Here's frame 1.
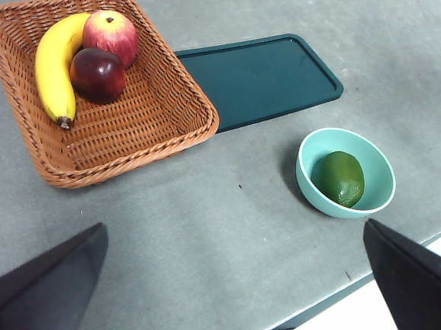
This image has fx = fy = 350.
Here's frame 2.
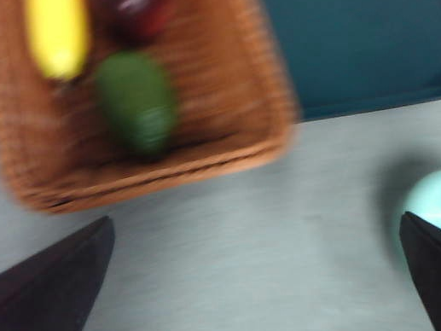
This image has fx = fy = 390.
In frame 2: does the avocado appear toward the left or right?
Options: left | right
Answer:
left
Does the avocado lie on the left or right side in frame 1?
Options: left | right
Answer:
right
